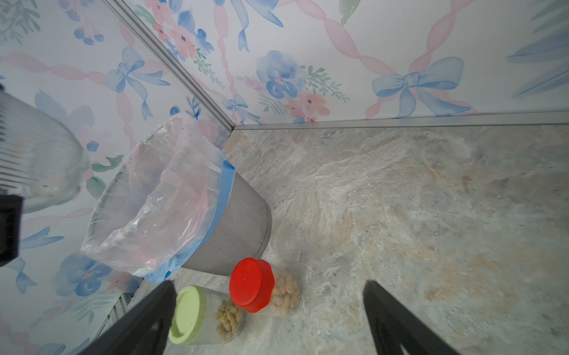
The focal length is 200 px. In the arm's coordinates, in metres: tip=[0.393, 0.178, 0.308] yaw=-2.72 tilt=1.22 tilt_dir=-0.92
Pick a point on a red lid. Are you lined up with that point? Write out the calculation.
Red lid: pixel (251, 284)
Going straight down, the gripper lands at: (379, 334)
Error right in the picture ≈ -0.141 m
Error up in the picture ≈ 0.051 m
Picture right, in the arm's axes = (cos(yaw), sin(yaw)) = (cos(-2.72), sin(-2.72)) = (-0.912, -0.409)
Picture up, in the arm's axes = (-sin(yaw), cos(yaw)) = (0.409, -0.912)
Move = error right × picture right + error up × picture up = -0.141 × (-0.912, -0.409) + 0.051 × (0.409, -0.912) = (0.149, 0.011) m
New position = tip + move = (0.393, 0.178) + (0.149, 0.011) = (0.542, 0.189) m
Length of the move = √(0.149² + 0.011²) = 0.149 m
Lined up (within 0.02 m)? 0.149 ≥ 0.02, so no
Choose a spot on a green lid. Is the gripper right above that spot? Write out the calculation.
Green lid: pixel (188, 313)
Going straight down, the gripper lands at: (379, 334)
Error right in the picture ≈ -0.267 m
Error up in the picture ≈ 0.025 m
Picture right, in the arm's axes = (cos(yaw), sin(yaw)) = (cos(-2.72), sin(-2.72)) = (-0.912, -0.409)
Picture up, in the arm's axes = (-sin(yaw), cos(yaw)) = (0.409, -0.912)
Move = error right × picture right + error up × picture up = -0.267 × (-0.912, -0.409) + 0.025 × (0.409, -0.912) = (0.254, 0.086) m
New position = tip + move = (0.393, 0.178) + (0.254, 0.086) = (0.647, 0.264) m
Length of the move = √(0.254² + 0.086²) = 0.268 m
Lined up (within 0.02 m)? 0.268 ≥ 0.02, so no
